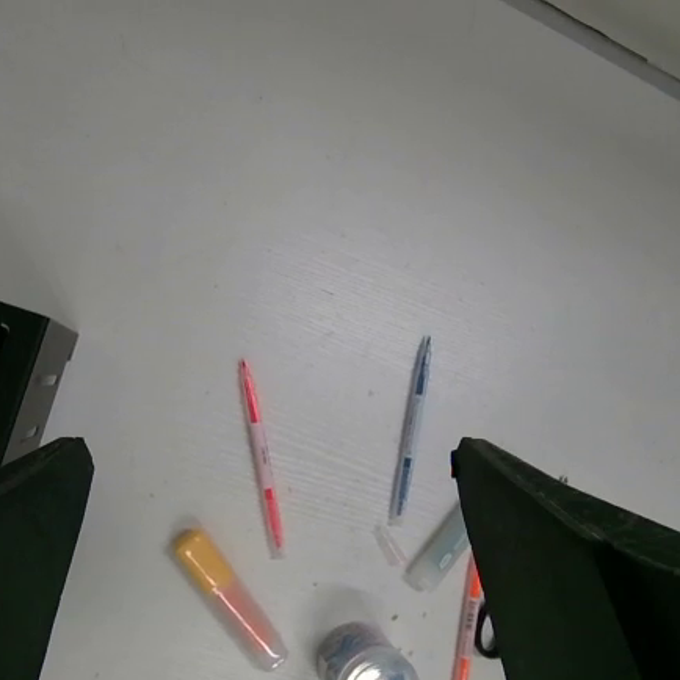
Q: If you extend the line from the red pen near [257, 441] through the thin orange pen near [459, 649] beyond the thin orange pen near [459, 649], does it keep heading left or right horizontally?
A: Right
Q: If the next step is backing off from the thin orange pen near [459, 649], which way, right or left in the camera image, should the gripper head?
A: Left
